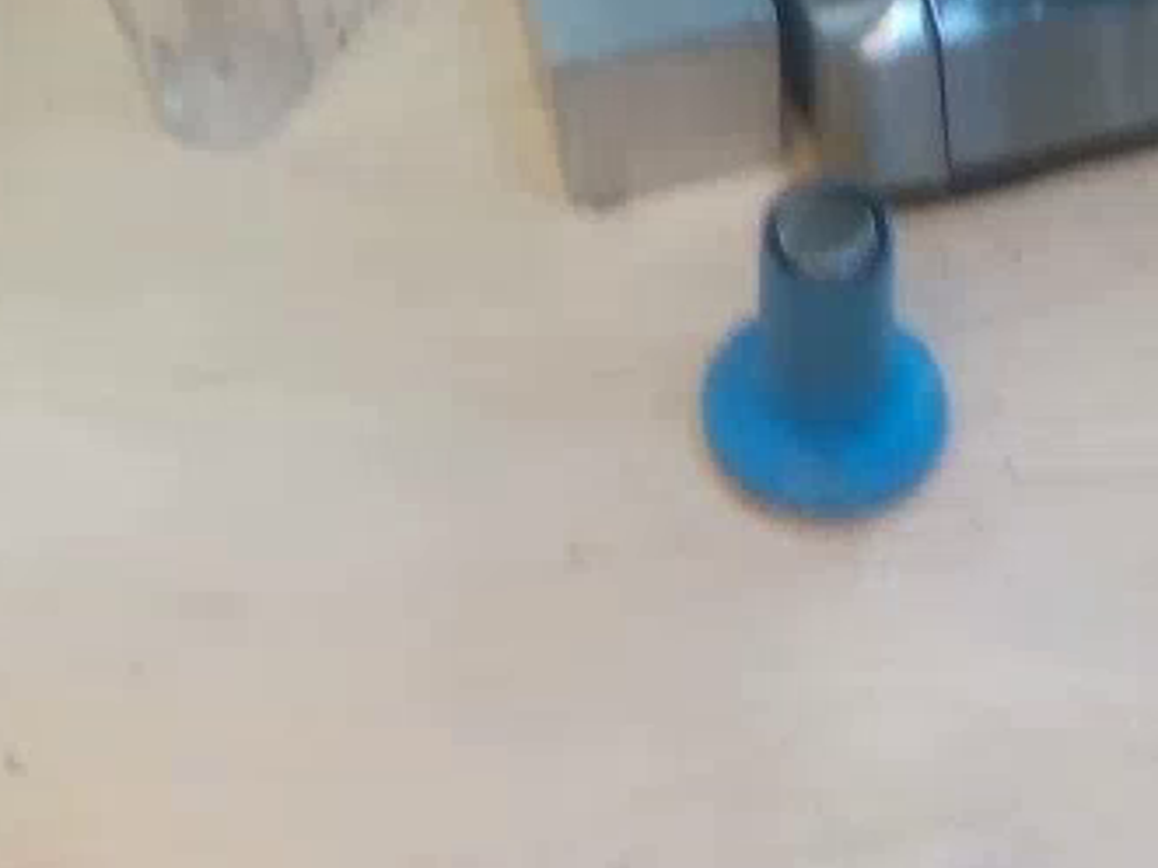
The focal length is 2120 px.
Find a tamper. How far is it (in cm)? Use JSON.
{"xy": [823, 386], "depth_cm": 41.4}
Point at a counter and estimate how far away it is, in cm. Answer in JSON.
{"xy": [148, 638], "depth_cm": 43.9}
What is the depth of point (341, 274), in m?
0.492
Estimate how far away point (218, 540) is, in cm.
45.1
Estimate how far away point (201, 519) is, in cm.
45.5
